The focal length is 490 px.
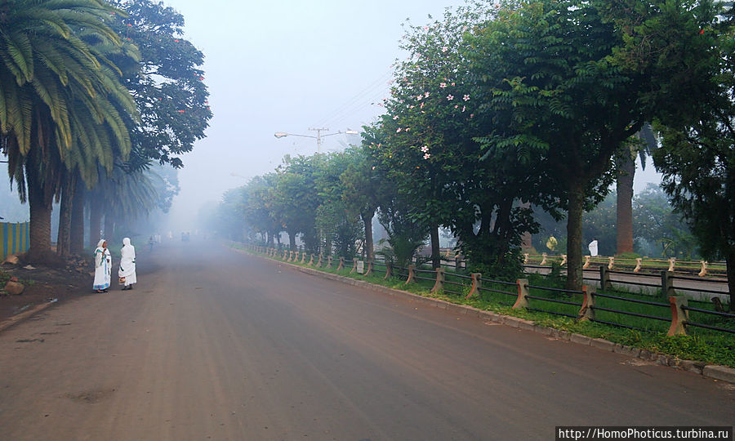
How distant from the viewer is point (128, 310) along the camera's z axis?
1269 cm

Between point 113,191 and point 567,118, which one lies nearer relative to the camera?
point 567,118

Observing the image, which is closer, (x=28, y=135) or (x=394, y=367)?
(x=394, y=367)

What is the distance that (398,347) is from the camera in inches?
327

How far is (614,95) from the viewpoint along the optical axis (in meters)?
11.4

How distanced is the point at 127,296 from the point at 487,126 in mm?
12667

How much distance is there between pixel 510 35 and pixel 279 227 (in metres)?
42.2

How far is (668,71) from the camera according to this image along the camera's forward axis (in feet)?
33.4

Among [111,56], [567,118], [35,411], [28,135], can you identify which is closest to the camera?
[35,411]

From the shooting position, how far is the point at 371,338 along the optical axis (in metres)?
9.06

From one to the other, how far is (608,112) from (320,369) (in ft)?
32.9

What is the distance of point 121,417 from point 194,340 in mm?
3921

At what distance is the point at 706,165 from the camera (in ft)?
29.5

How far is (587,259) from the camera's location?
2911 cm

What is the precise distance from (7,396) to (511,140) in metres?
10.6

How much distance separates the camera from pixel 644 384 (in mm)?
6277

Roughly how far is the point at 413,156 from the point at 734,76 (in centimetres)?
930

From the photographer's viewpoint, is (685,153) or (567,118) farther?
(567,118)

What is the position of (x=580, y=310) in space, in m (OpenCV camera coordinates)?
(4.38, 1.86, 10.20)

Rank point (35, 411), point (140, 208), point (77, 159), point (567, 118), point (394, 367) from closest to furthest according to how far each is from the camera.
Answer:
point (35, 411) < point (394, 367) < point (567, 118) < point (77, 159) < point (140, 208)

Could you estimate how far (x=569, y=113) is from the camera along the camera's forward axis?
1115cm

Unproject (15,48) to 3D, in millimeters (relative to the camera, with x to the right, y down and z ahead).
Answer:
(-10173, -4963, 14281)

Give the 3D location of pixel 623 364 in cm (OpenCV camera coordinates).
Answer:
(377, 212, 729)
